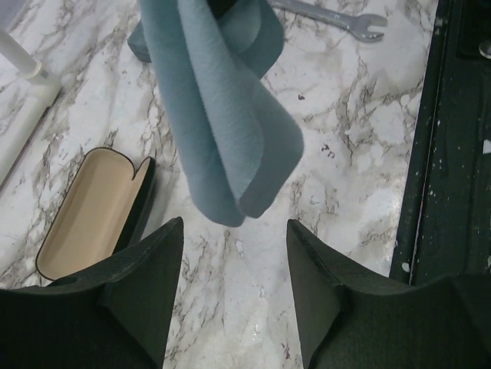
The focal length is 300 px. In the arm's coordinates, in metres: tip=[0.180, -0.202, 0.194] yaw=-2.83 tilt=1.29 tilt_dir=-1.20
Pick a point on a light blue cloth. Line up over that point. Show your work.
Light blue cloth: pixel (239, 142)
Spot straight below the gripper: (234, 226)
Offset right in the image ~ 0.016 m
Offset up in the image ~ 0.007 m
Image right, in the arm's axes = (cos(yaw), sin(yaw)) = (cos(-2.83), sin(-2.83)) = (-0.952, -0.307)
Image up, in the arm's axes = (-sin(yaw), cos(yaw)) = (0.307, -0.952)
Move = offset right * image right + offset up * image up = 0.016 * (-0.952, -0.307) + 0.007 * (0.307, -0.952) = (-0.013, -0.012) m
New position = tip + move = (0.180, -0.202) + (-0.013, -0.012) = (0.167, -0.214) m
Distance to move = sqrt((-0.013)**2 + (-0.012)**2) = 0.018 m
Lined up to begin with (within 0.02 m)? 0.018 < 0.02, so yes
